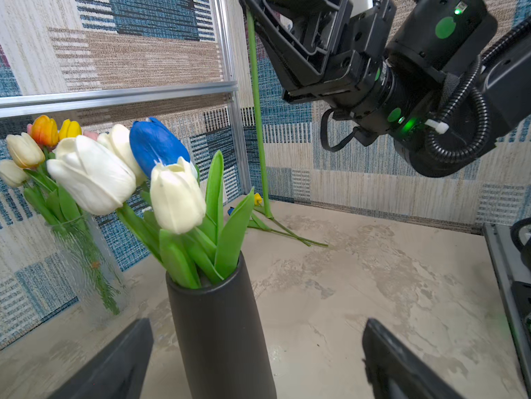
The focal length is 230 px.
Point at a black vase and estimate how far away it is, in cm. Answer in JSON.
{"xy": [213, 312], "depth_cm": 18.7}
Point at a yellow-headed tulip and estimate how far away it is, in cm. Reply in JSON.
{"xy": [44, 126], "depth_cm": 36.5}
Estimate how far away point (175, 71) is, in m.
0.671
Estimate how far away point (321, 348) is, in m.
0.346
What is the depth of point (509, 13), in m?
0.426
